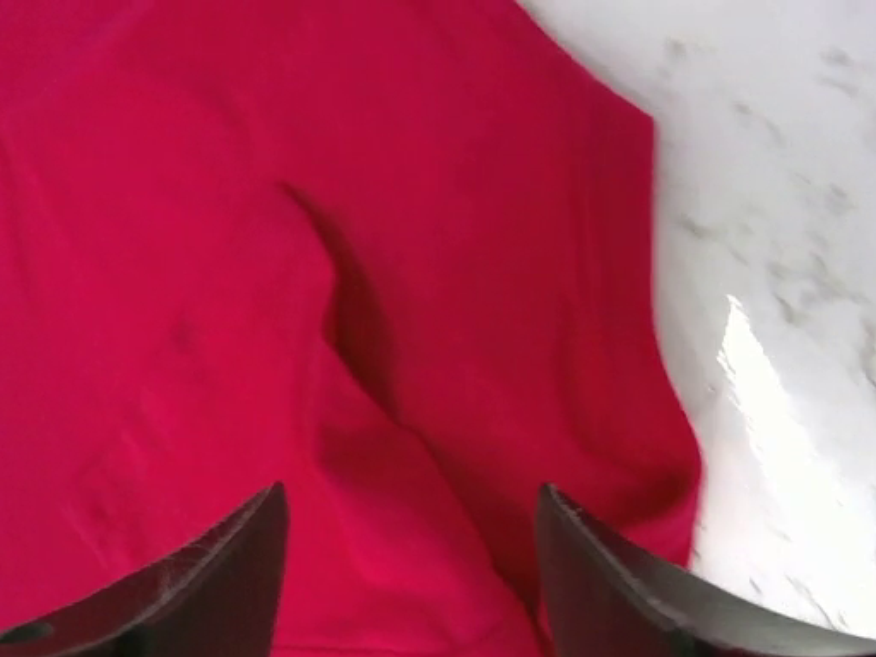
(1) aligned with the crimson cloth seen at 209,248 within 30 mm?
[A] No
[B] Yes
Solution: [A]
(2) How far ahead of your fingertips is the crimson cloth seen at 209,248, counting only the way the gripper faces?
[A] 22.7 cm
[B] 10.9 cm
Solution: [B]
